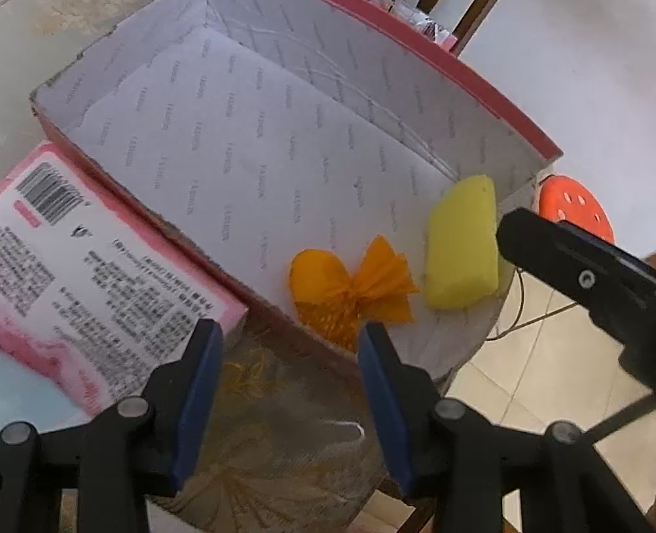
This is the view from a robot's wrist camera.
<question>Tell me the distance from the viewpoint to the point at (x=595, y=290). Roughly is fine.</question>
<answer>0.10 m</answer>
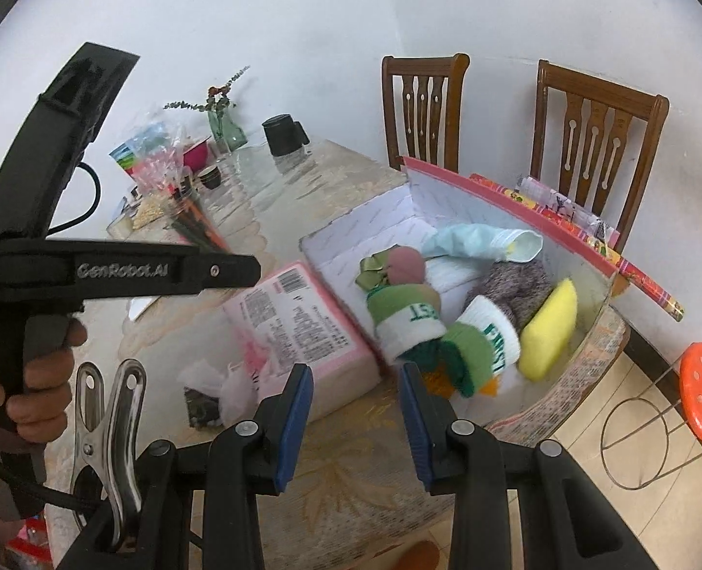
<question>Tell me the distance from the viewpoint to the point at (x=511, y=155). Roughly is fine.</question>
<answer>0.98 m</answer>
